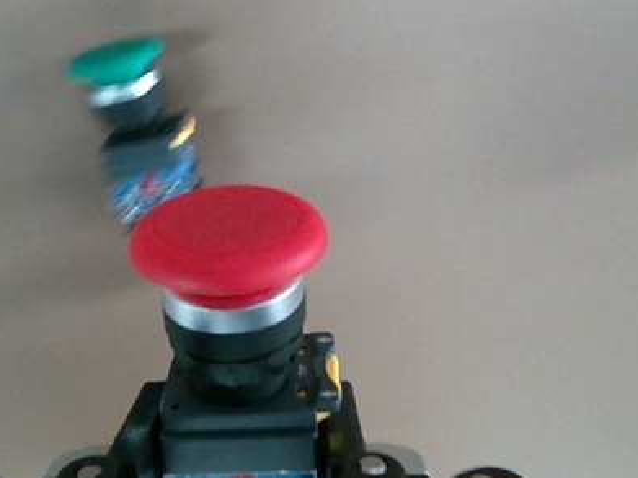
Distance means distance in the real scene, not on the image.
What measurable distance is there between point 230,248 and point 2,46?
0.207 metres

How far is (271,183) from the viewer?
1.008ft

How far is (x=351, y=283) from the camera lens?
33.7cm

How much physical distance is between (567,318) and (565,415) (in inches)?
2.76

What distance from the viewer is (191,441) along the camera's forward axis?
13.3cm

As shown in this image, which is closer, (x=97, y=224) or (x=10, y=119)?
(x=10, y=119)

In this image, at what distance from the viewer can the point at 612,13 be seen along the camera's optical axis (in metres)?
0.283

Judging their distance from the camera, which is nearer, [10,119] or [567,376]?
[10,119]

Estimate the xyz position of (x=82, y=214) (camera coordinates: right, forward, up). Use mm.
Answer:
(-117, 306, 12)

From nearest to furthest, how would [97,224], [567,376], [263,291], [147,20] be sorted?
[263,291] < [147,20] < [97,224] < [567,376]

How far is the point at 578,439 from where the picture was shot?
403 mm

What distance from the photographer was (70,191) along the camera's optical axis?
0.982 feet

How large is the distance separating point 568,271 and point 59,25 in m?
0.282

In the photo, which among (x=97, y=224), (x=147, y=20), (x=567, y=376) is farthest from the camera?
(x=567, y=376)

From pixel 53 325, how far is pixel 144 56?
0.162 m

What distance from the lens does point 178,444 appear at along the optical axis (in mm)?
134

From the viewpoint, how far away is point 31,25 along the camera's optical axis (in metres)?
0.262

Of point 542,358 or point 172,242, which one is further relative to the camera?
point 542,358

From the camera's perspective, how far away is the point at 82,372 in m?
0.349

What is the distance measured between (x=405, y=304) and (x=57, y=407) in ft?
0.667

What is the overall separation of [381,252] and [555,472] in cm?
19.9

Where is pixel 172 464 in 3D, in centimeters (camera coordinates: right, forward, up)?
(-3.1, 13.6, -4.7)

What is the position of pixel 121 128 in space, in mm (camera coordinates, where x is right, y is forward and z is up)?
(-85, 265, 48)
